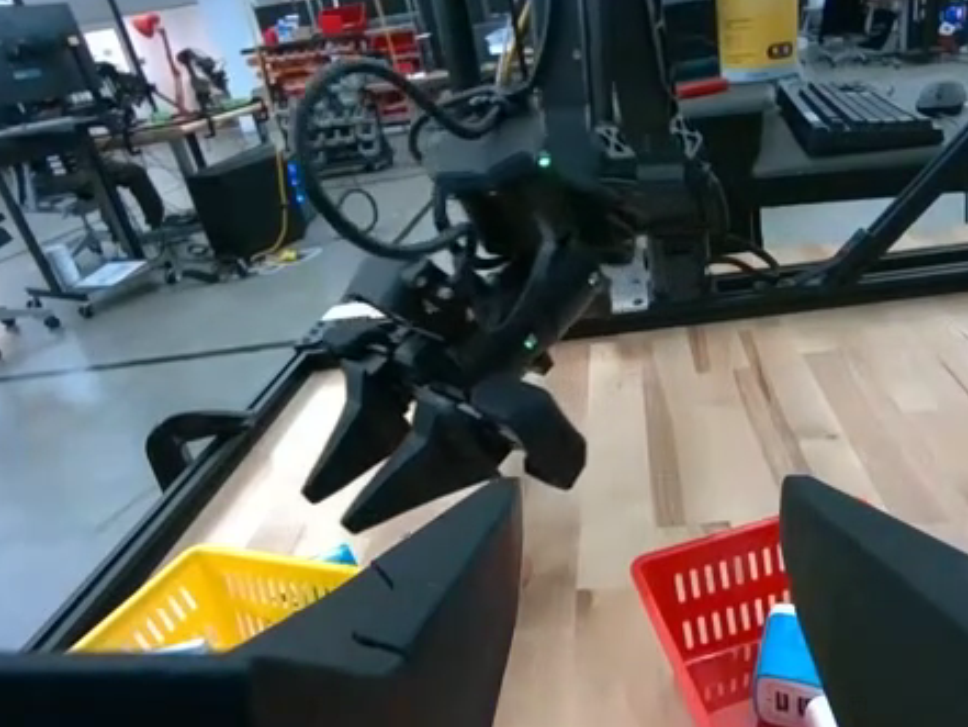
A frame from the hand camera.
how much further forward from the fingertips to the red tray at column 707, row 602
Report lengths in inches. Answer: Approx. 6.3 inches.
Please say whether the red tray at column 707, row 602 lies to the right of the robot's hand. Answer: Yep.
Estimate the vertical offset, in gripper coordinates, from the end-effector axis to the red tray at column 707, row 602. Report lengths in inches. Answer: Down 5.6 inches.
